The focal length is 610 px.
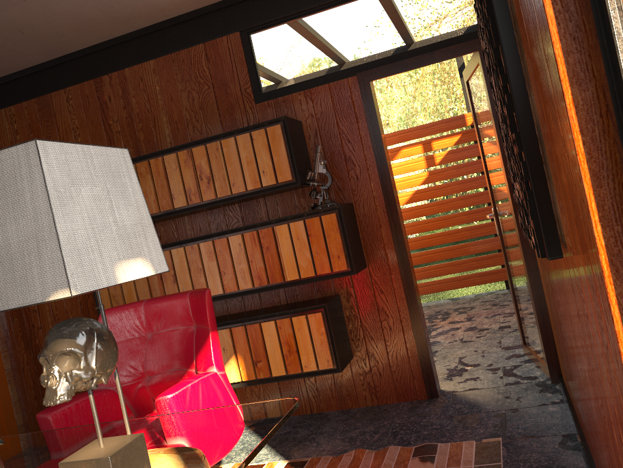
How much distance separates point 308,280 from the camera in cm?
337

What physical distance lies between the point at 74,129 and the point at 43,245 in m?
3.32

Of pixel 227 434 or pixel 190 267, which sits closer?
pixel 227 434

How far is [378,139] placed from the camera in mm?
3478

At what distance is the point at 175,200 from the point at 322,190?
2.84 ft

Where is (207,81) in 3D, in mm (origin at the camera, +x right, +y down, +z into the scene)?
(-648, -946, 3763)

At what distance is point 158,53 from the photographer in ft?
12.6

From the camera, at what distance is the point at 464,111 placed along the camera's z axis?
36.8 ft

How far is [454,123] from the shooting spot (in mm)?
6484

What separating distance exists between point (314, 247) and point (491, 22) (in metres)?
1.94

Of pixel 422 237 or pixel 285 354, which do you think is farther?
pixel 422 237

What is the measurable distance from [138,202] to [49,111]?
3261 mm

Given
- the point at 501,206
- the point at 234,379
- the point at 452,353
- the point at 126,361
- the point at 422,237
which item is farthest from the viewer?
the point at 422,237

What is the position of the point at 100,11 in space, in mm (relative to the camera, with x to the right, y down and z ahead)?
(-1208, -1270, 3456)

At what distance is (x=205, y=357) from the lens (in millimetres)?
2505

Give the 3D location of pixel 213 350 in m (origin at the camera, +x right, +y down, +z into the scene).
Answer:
(-0.40, 0.47, 2.47)

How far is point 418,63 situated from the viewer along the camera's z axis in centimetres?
338

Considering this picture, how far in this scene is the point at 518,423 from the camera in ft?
9.43

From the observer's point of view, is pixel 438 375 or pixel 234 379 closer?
pixel 234 379

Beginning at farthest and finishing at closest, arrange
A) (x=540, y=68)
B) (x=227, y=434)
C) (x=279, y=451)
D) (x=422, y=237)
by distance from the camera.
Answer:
(x=422, y=237), (x=279, y=451), (x=227, y=434), (x=540, y=68)

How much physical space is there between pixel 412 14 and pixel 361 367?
6.78ft

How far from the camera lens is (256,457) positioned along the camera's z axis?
3.20 meters

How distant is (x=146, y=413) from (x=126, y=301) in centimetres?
108
